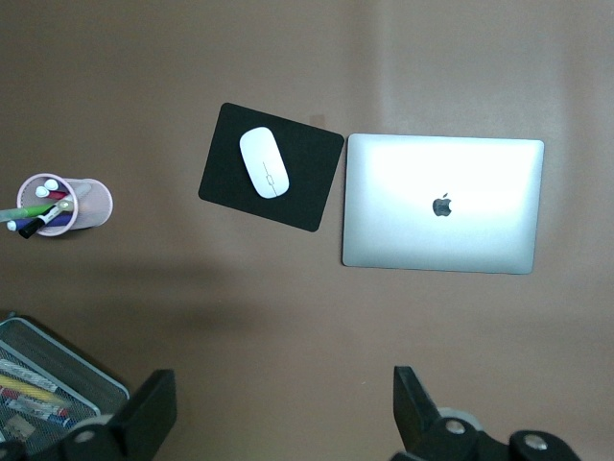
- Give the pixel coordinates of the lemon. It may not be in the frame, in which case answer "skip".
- skip
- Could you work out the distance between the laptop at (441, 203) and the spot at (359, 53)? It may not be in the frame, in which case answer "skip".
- 26.9 centimeters.
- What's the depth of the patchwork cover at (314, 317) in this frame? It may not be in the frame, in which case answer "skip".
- skip
